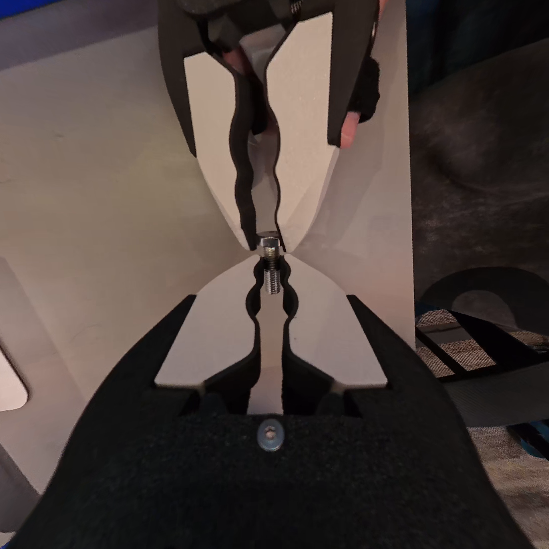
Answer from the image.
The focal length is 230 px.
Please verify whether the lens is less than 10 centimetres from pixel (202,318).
Yes.
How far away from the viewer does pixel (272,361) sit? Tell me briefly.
Looks like 27.6 centimetres.
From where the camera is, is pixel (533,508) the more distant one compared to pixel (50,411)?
Yes.
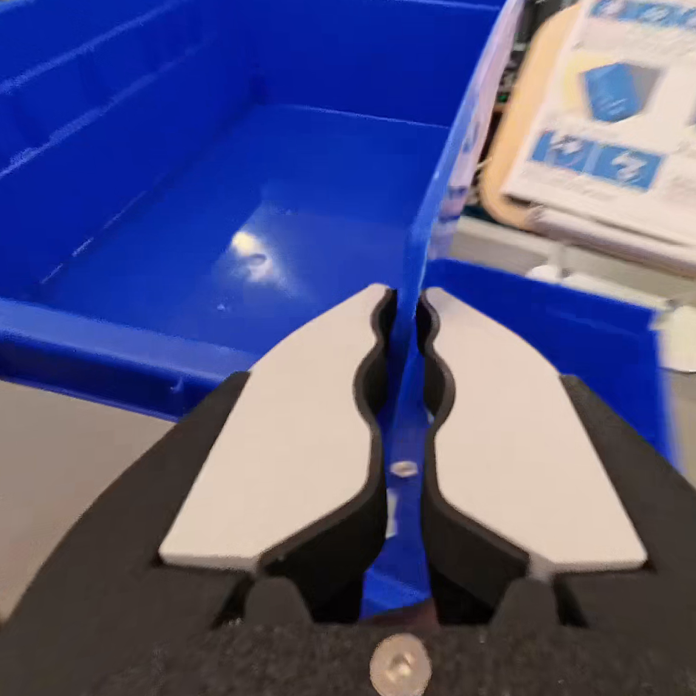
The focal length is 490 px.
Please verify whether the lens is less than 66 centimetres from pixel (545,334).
Yes.
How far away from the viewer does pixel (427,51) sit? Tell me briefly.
Looks like 30.5 centimetres.
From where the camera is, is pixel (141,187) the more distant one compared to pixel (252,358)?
Yes.
